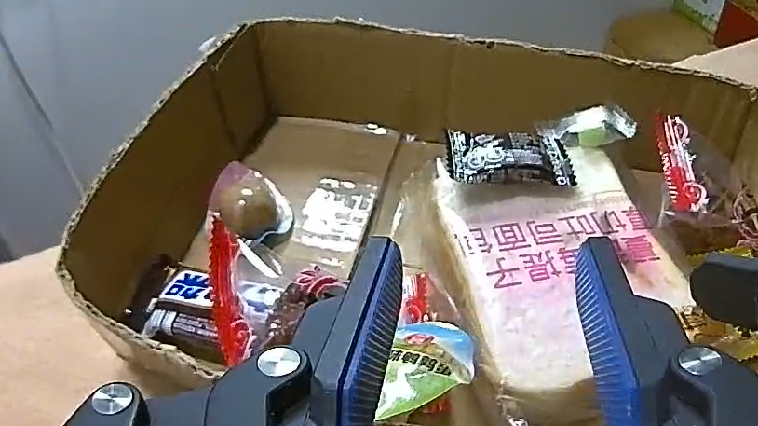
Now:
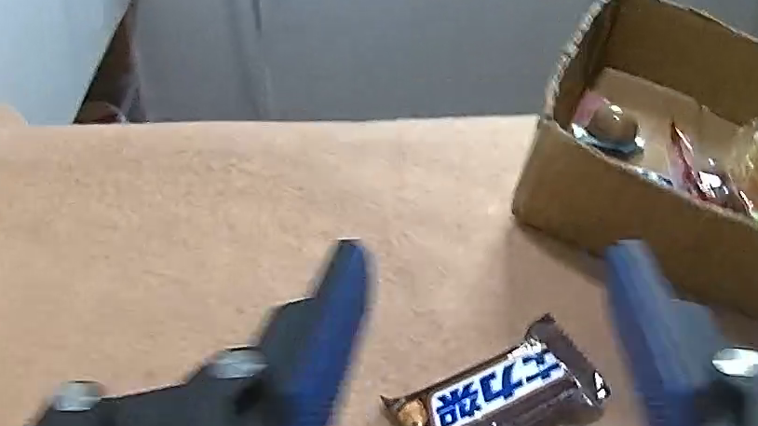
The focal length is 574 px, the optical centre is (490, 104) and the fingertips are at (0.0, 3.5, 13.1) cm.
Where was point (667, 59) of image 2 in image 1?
[331, 90]
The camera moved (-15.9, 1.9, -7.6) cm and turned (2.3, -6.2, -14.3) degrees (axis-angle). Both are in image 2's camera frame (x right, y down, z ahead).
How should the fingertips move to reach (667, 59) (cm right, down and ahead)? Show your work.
Same point in image 1: (331, 90)
Lens distortion: small
Corrected for the turn = (331, 90) rotated by (-2.3, 6.2, 14.3) degrees = (401, 83)
Parallax in x = 401 - 667 = -266 px
Pixels from centre = 401 - 490 = -89 px
Depth = (focal length * move right - pixels from centre * move ahead) / parallax = (574 * (-15.9) - (-89) * (-7.6)) / (-266) = (-9126.6 - 676.4) / (-266) = -9803 / (-266) = 36.9 cm
Right of the camera ~ 11.8 cm
Down from the camera ~ -3.0 cm
Offset = (right, down, depth) - fingertips = (11.8, -3.0, 36.9) - (0.0, 3.5, 13.1) = (11.8, -6.5, 23.8) cm
Between the fingers? no
